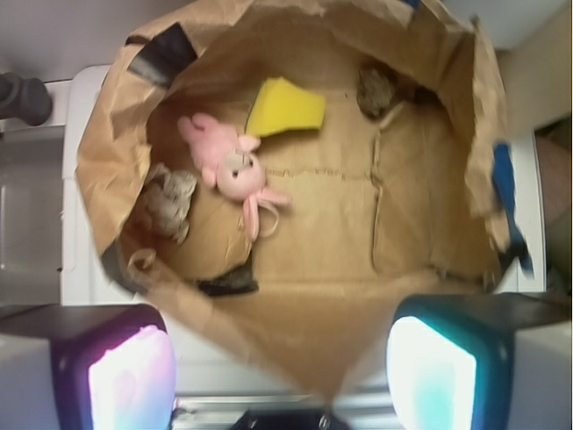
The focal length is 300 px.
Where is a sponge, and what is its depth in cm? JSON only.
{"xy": [283, 107], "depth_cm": 22.6}
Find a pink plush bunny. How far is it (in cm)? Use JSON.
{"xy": [221, 154], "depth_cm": 22.4}
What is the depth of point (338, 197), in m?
0.254
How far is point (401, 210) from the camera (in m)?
0.254
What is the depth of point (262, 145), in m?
0.258
